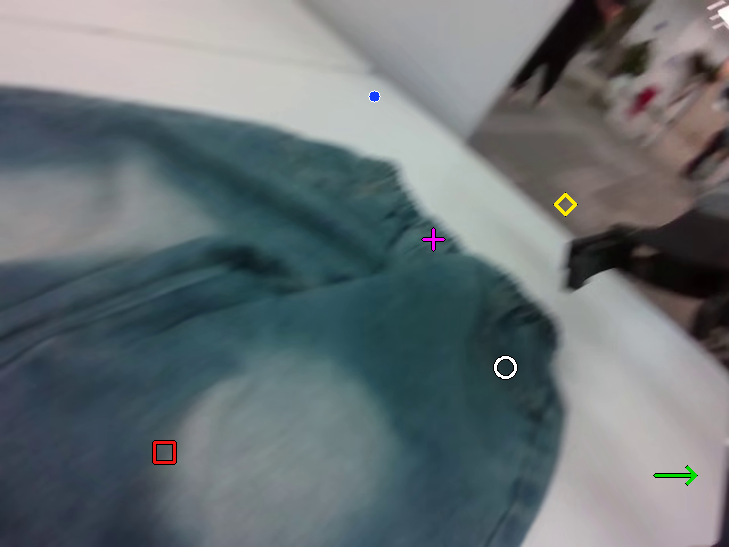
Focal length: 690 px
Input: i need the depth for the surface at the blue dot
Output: 84.4 centimeters or so.
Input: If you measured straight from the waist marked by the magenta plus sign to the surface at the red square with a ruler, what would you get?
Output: It's about 33.3 centimeters.
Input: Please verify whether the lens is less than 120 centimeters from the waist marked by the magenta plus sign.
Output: Yes
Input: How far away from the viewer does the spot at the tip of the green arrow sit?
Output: It's about 54.5 centimeters away.
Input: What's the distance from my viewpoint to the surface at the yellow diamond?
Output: It's roughly 328.2 centimeters from the lens.
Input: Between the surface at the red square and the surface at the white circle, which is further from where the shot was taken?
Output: The surface at the white circle is farther.
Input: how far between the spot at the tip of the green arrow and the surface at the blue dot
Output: Roughly 53.6 centimeters.
